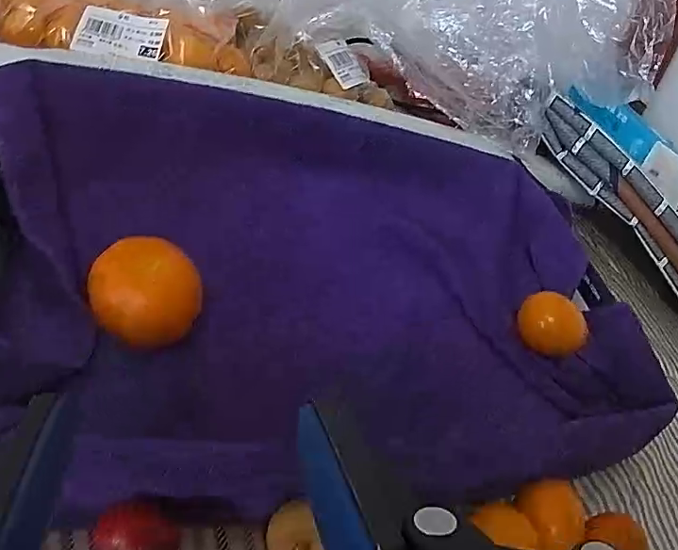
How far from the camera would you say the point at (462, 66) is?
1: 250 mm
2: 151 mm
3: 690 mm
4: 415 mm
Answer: 4
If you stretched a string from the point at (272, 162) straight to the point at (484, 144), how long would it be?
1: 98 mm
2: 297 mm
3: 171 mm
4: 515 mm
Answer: 3
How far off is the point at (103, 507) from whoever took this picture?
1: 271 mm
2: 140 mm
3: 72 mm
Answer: 2
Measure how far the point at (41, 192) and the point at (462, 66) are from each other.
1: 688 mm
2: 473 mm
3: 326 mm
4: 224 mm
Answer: 3
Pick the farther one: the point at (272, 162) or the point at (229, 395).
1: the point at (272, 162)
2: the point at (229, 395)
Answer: 1
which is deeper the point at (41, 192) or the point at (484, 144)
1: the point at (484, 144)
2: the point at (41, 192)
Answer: 1
